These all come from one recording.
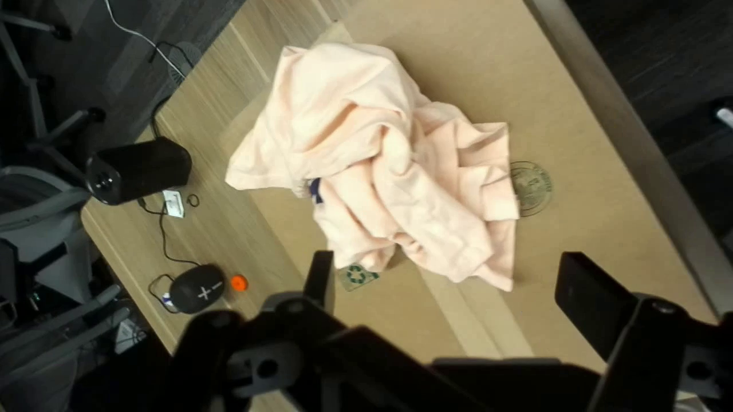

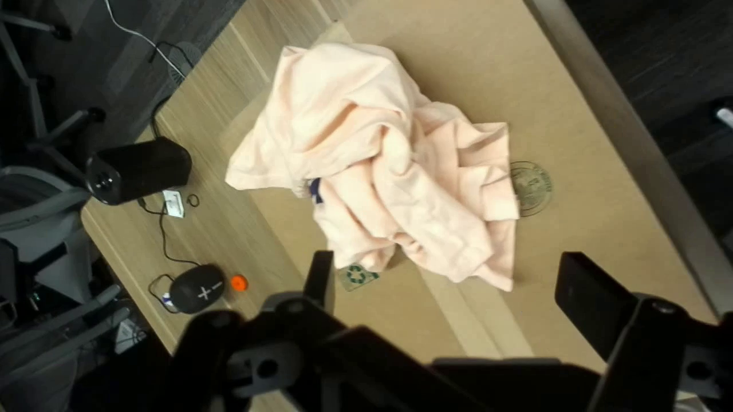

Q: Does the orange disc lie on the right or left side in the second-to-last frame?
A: Left
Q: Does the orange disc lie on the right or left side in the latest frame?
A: Left
